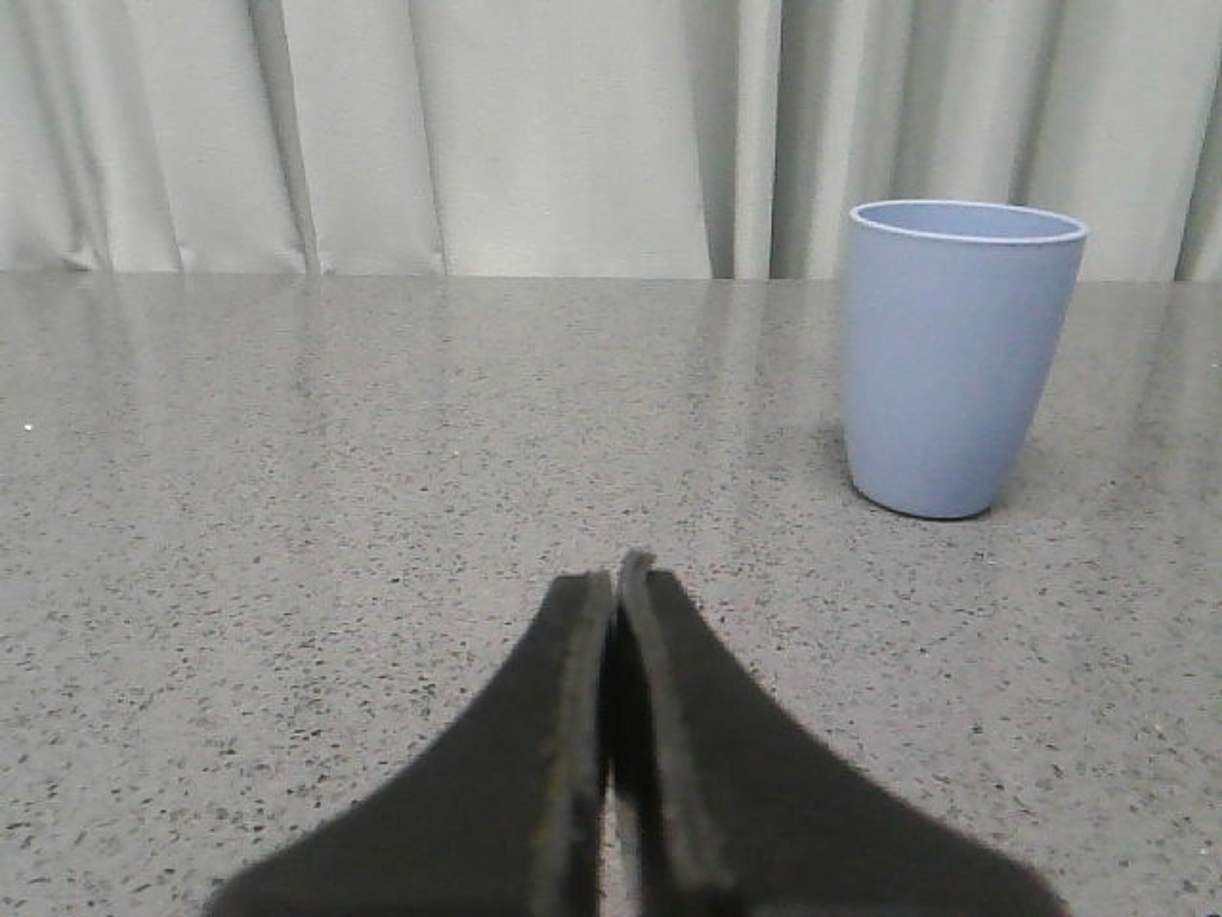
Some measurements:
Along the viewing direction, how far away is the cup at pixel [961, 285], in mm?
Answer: 299 mm
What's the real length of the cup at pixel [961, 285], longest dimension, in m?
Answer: 0.12 m
